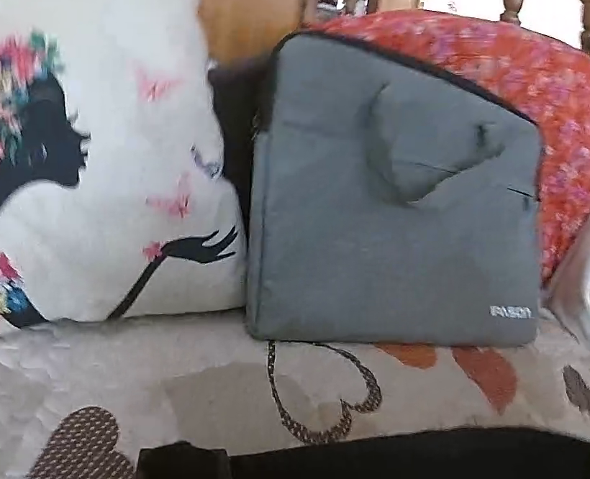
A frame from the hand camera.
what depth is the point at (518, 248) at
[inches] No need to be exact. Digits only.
19
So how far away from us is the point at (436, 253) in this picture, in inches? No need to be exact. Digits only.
17
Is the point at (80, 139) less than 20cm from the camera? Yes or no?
no
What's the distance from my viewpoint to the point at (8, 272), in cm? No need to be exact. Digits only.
27
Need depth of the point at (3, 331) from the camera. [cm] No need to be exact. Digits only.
29
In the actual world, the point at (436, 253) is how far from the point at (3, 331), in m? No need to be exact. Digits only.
0.41
